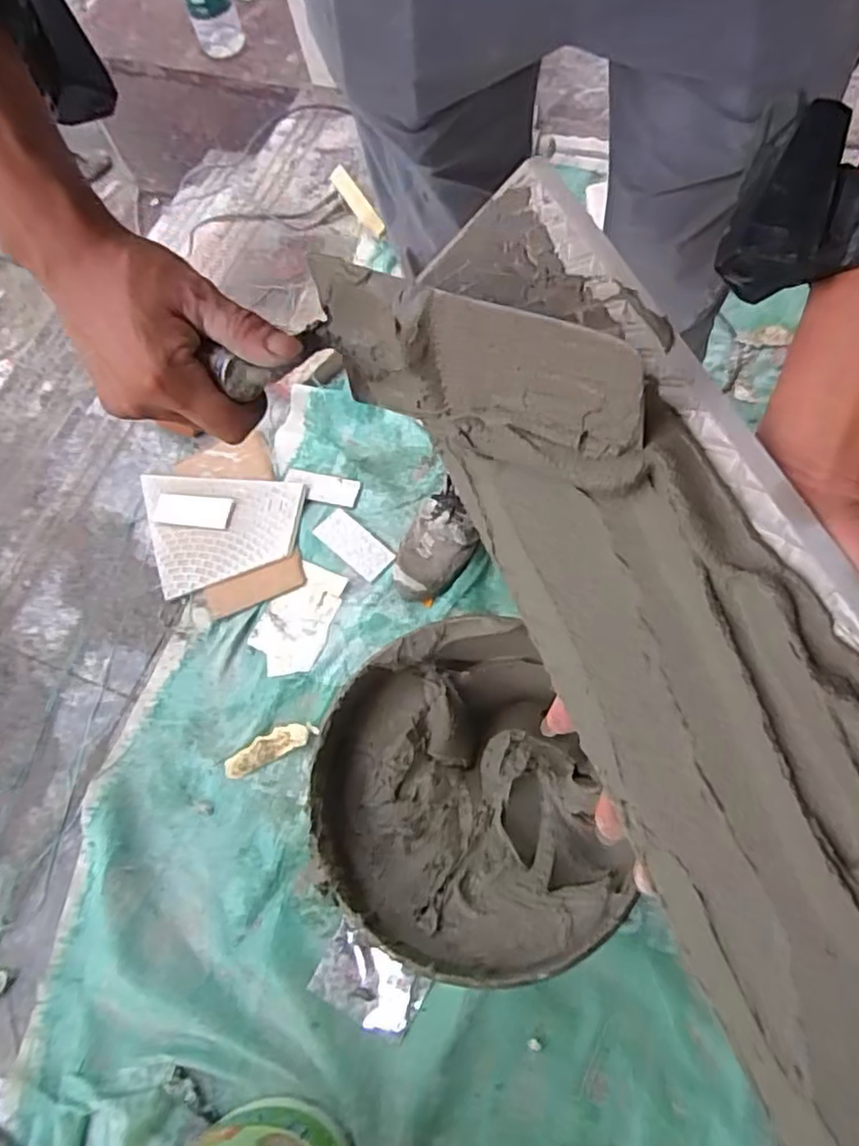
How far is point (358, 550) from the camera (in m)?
1.090
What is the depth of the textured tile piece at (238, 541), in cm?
111.4
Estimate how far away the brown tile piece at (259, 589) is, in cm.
105.9
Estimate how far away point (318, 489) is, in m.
1.139
